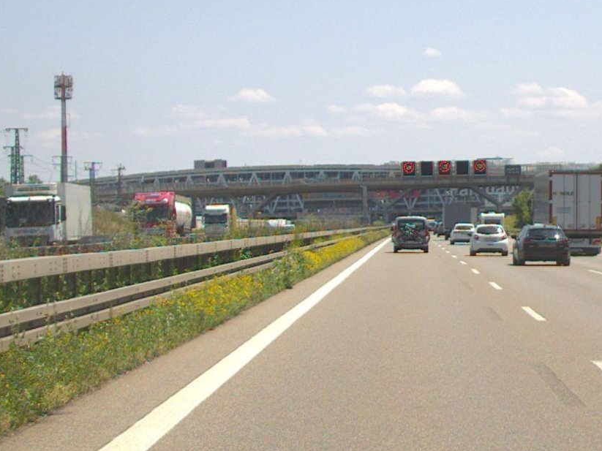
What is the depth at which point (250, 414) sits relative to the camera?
19575 millimetres

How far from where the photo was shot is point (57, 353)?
69.7 feet

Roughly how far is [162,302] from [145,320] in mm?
3669

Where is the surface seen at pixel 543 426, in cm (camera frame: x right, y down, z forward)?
(180, 149, 1855)

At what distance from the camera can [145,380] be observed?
2368 centimetres

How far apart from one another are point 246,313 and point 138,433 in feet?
60.2

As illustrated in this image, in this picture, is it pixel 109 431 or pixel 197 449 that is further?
pixel 109 431

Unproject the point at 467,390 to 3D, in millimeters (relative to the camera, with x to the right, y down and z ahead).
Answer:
(1492, 1471, 22426)

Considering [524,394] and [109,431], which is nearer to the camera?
[109,431]

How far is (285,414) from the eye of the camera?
19.6m

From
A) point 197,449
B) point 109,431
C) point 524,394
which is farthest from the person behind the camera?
point 524,394

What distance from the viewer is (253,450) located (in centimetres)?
1664

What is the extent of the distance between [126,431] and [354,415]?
2.35 meters

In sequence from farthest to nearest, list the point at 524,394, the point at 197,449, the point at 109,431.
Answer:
the point at 524,394 > the point at 109,431 > the point at 197,449

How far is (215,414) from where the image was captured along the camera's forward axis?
19563 mm

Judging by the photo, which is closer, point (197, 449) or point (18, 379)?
point (197, 449)

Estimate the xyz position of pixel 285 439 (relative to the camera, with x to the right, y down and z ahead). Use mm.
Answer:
(-107, 1478, 17410)

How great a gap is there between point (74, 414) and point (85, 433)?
1.59 metres

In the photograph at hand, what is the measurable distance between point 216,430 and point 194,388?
4.43 metres

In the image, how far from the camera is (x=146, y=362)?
25214 millimetres

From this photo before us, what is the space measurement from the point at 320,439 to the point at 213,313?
1549cm

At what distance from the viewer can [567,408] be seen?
793 inches

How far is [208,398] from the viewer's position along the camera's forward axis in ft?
70.0
